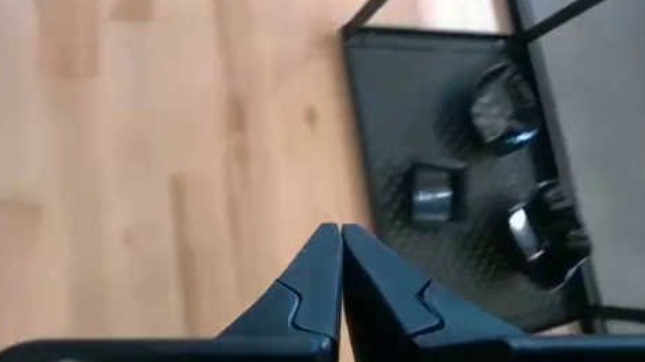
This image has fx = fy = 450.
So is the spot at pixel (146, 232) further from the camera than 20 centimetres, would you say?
Yes.

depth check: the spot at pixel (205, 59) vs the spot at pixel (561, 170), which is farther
The spot at pixel (561, 170).

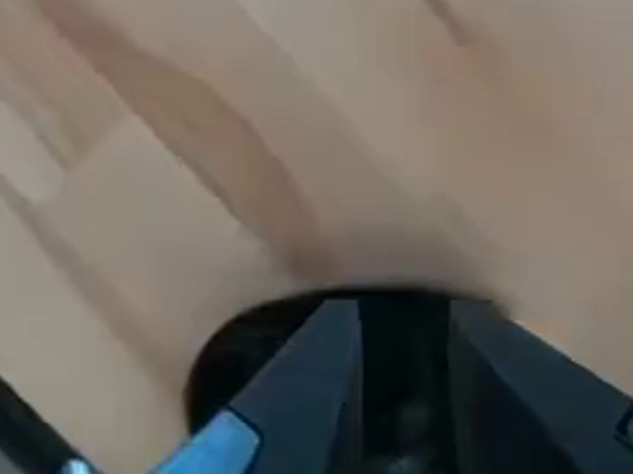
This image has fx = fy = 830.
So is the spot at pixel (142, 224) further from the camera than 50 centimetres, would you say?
No.

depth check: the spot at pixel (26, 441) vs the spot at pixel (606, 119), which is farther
The spot at pixel (26, 441).

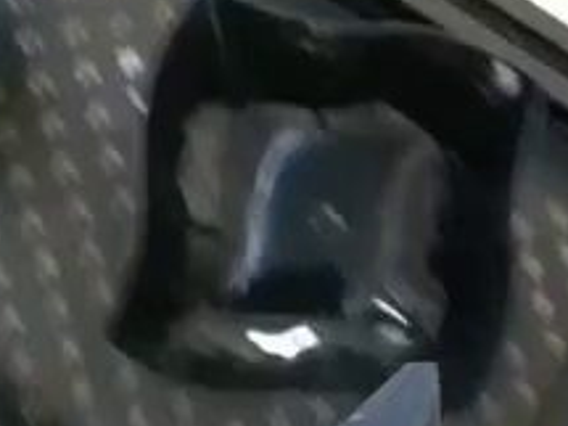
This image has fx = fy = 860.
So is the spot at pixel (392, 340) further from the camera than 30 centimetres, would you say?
No.

